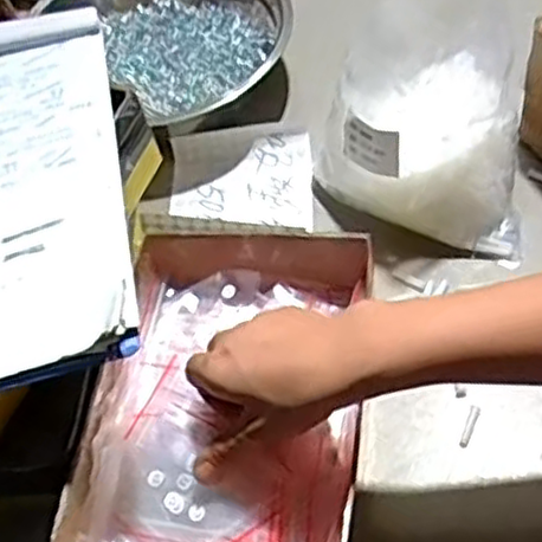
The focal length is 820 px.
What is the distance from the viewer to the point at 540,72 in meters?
0.64

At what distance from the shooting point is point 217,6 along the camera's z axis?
2.740ft

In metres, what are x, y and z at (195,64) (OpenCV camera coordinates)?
(-0.070, -0.200, 0.806)

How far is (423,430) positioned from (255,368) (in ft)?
0.54

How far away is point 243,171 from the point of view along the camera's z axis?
0.73 m

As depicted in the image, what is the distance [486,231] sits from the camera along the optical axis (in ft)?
2.11

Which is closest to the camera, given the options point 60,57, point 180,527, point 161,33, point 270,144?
point 180,527

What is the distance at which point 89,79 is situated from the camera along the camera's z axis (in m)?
0.58

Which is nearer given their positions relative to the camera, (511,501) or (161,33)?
(511,501)

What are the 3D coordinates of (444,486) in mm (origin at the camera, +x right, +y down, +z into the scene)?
(119, 147, 544)

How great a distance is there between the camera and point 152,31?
843 mm

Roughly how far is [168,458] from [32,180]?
20.0 cm

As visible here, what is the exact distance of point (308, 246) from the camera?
23.66 inches

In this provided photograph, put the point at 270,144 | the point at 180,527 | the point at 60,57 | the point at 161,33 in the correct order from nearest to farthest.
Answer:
the point at 180,527 < the point at 60,57 < the point at 270,144 < the point at 161,33

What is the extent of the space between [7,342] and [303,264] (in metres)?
0.23

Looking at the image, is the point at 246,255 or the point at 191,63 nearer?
the point at 246,255

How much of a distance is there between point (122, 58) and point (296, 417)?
0.48 metres

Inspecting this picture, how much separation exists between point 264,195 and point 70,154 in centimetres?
21.2

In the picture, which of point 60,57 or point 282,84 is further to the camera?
point 282,84

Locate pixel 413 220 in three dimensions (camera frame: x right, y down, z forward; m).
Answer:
(0.115, -0.040, 0.643)

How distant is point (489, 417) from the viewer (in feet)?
1.85

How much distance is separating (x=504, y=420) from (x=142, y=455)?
25.0cm

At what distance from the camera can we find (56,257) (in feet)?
1.64
